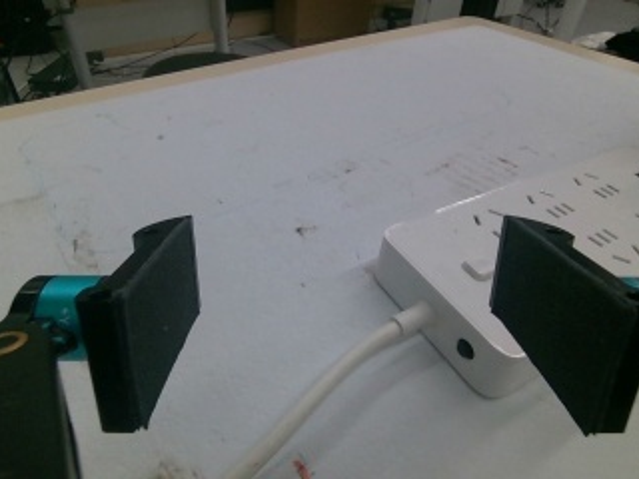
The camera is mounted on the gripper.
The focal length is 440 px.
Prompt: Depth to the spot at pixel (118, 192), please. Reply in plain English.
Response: Somewhere near 27.9cm.

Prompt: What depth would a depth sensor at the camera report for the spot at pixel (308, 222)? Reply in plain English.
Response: It's 26.7cm away.

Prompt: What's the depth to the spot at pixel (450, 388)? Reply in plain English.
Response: About 18.7cm from the camera.

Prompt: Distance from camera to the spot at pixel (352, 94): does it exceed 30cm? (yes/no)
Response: yes

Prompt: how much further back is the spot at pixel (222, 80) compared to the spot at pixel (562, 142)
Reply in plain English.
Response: That's about 6.0cm.

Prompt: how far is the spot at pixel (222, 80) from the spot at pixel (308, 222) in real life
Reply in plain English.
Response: Around 23.7cm.

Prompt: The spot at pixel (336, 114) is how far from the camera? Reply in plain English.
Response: Roughly 38.4cm.

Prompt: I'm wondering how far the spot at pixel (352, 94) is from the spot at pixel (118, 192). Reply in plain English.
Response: Around 24.1cm, point to point.

